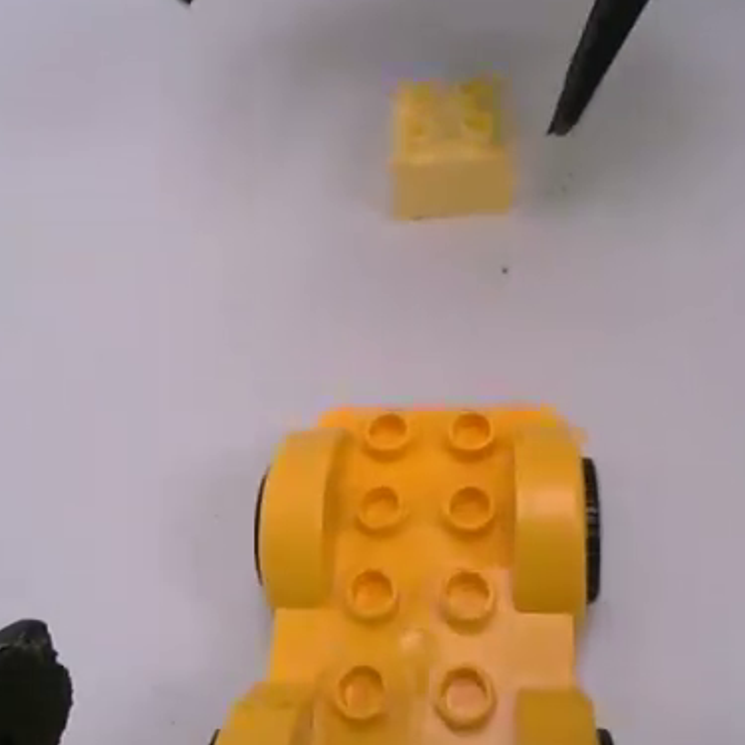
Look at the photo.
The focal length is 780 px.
Input: Estimate how far the yellow brick at x=451, y=149 sits to the left or right of the gripper tips.
Output: 0.5 cm right.
Input: In the direction the fingers point, how far is the yellow brick at x=451, y=149 ahead of the jaws?
Options: 14.2 cm | 21.6 cm | 9.3 cm
Output: 14.2 cm
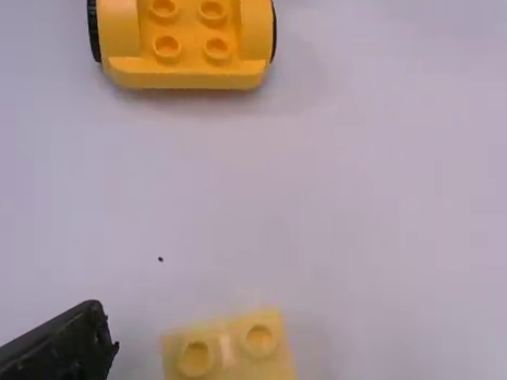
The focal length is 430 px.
Input: Estimate how far the brick sits to the left or right of the gripper tips.
Options: 2.1 cm right | 2.1 cm left
Output: 2.1 cm left
Input: In the direction the fingers point, how far is the brick ahead of the jaws?
Output: 0.6 cm.
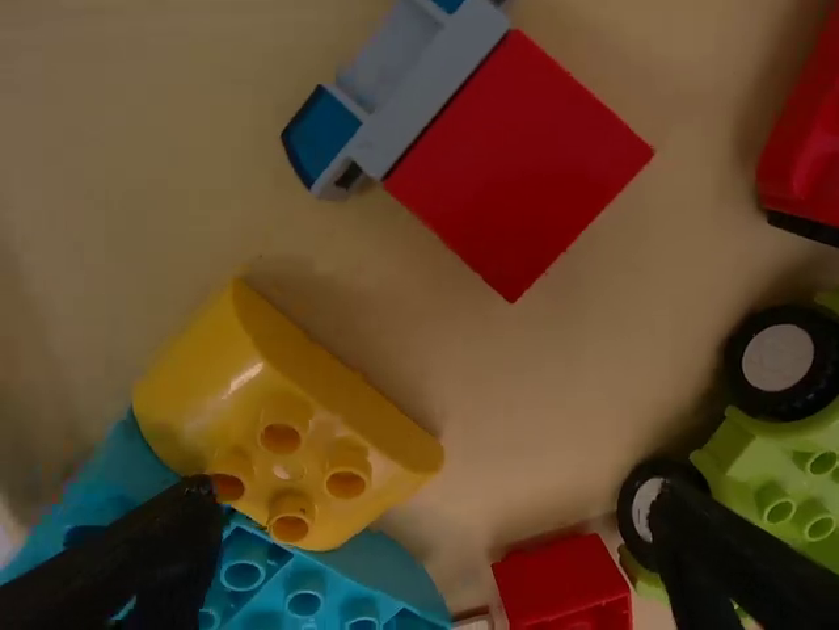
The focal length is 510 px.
Input: Estimate how far the small red brick at x=564, y=583 sits to the left or right of the gripper tips.
Options: 3.6 cm right | 3.6 cm left
Output: 3.6 cm right
Input: In the direction the fingers point, how far is the small red brick at x=564, y=583 ahead of the jaws?
Options: 2.4 cm | 5.1 cm
Output: 2.4 cm
